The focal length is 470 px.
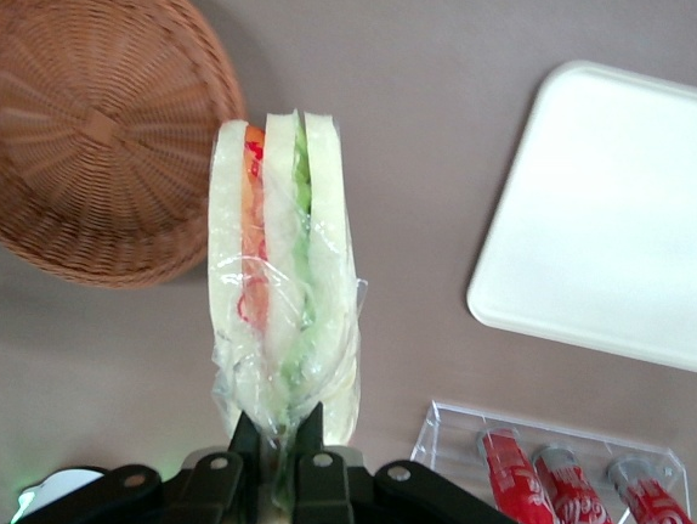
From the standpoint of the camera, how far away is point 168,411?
583 mm

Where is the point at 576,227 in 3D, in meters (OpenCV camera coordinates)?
(0.228, -0.034, 0.474)

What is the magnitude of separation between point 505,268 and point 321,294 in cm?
37.6

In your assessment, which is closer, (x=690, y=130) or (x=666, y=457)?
(x=690, y=130)

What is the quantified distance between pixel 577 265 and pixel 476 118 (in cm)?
18.7

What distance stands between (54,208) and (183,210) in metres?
0.13

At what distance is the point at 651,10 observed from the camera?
15.82 inches

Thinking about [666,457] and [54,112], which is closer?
[54,112]

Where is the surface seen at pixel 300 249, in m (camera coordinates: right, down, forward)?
(-0.016, -0.004, 0.160)

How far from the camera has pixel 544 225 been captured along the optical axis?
18.66 inches

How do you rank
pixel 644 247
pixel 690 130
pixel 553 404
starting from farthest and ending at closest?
pixel 553 404 > pixel 644 247 > pixel 690 130

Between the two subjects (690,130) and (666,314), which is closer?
(690,130)

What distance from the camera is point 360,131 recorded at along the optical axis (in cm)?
44.8

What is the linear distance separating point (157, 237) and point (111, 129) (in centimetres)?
11.0

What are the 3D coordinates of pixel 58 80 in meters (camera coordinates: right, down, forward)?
(-0.264, -0.165, 0.424)

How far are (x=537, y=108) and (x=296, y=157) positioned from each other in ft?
1.10

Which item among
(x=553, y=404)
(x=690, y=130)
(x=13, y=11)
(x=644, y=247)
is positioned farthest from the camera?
(x=553, y=404)

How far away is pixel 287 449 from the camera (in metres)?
0.14

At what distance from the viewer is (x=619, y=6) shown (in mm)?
402

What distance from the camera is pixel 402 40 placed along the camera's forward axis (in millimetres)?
418

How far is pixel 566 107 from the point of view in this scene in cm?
43.2

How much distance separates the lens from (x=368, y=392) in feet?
1.84

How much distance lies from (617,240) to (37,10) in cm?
57.9
